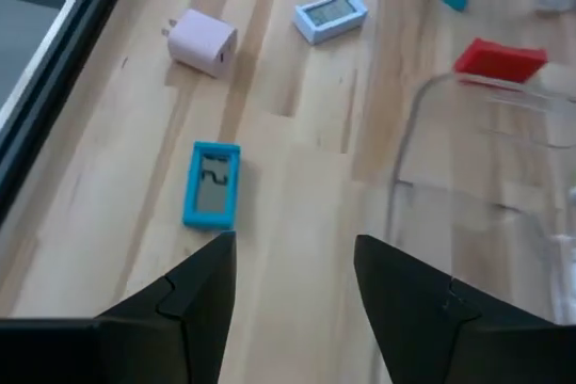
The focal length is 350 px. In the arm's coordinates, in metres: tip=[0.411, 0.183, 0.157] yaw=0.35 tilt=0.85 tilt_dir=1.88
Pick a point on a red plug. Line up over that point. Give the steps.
Red plug: pixel (492, 60)
Where the gripper would land: (272, 322)
Gap right in the picture ≈ 0.198 m
Gap up in the picture ≈ 0.216 m
Picture right, in the arm's axes = (cos(yaw), sin(yaw)) = (cos(0.35), sin(0.35)) = (0.939, 0.343)
Picture up, in the arm's axes = (-sin(yaw), cos(yaw)) = (-0.343, 0.939)
Move = gap right * picture right + gap up * picture up = 0.198 * (0.939, 0.343) + 0.216 * (-0.343, 0.939) = (0.112, 0.271) m
Target = tip + move = (0.411, 0.183) + (0.112, 0.271) = (0.523, 0.454) m
Distance to move = sqrt(0.112^2 + 0.271^2) = 0.293 m
Lined up before the move (within 0.02 m)? 0.293 >= 0.02, so no
